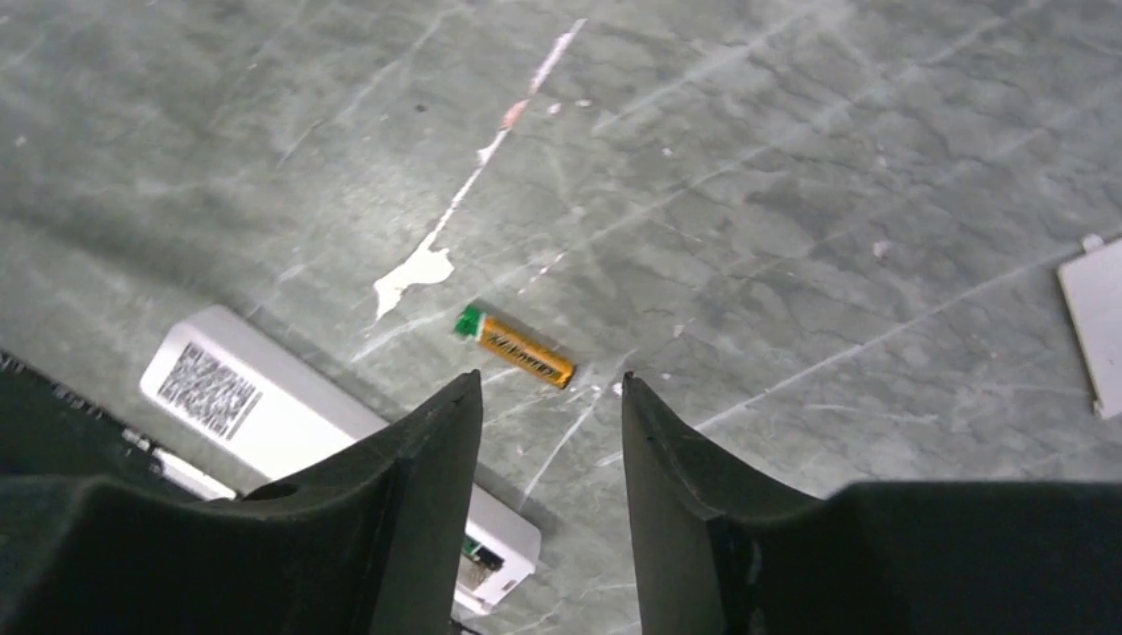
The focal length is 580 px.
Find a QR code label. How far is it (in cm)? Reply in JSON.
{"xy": [204, 389], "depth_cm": 18.9}
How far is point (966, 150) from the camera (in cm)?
16.9
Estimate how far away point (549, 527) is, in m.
0.227
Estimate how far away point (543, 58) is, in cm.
16.7
